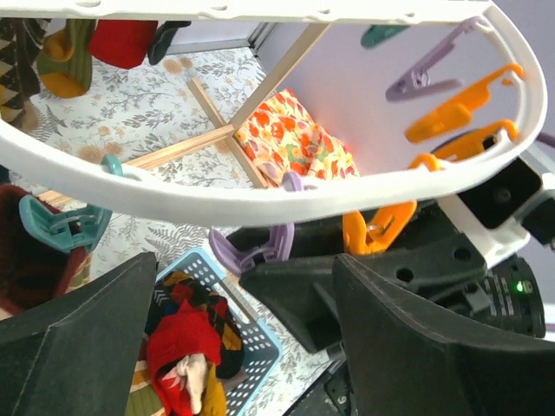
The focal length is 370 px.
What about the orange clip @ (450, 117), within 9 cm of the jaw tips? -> no
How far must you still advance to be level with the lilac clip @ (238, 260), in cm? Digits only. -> 1.4
